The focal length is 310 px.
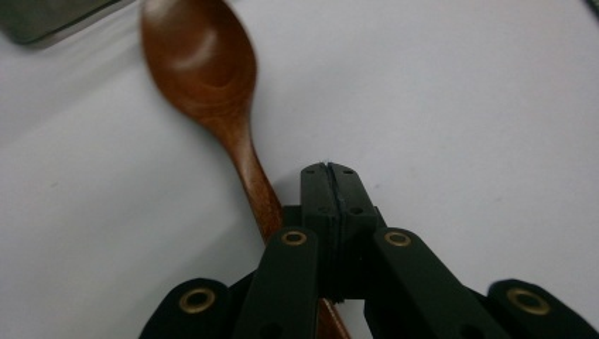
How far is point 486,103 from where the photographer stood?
135 mm

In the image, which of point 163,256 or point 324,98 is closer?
point 163,256

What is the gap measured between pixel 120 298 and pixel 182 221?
3.2 centimetres

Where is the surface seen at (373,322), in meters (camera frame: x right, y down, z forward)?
(0.018, 0.036, 0.072)

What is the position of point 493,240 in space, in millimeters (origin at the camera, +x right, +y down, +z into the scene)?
(74, 27, 116)

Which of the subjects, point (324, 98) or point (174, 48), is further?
point (324, 98)

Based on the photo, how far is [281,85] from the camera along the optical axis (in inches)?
5.22

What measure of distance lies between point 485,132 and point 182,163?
12.6cm

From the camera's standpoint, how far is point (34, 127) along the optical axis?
0.121 m

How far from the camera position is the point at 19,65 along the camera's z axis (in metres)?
0.129

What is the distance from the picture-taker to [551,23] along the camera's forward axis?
0.150m

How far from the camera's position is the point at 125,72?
0.430 feet

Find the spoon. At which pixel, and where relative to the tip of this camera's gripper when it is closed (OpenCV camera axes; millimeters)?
[214, 92], offset (-38, -33, -11)

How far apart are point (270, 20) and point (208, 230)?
0.099 m

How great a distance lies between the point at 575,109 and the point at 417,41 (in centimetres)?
7.6

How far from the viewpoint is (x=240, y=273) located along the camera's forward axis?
0.353 feet

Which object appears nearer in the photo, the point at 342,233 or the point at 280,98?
the point at 342,233

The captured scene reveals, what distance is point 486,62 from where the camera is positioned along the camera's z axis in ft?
0.464
